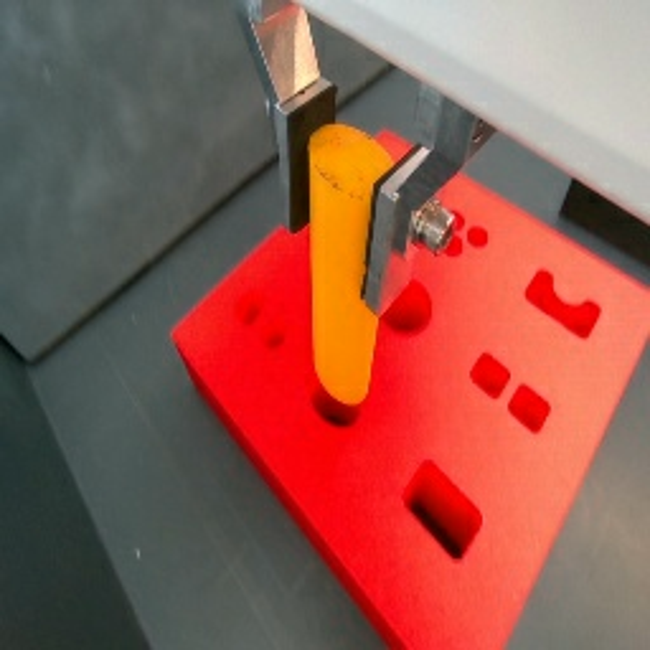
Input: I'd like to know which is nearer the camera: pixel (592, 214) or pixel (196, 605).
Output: Pixel (196, 605)
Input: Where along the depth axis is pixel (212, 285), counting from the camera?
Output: Around 355 millimeters
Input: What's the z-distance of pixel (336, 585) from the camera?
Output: Around 237 millimeters
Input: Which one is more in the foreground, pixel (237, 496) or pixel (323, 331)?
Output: Pixel (323, 331)
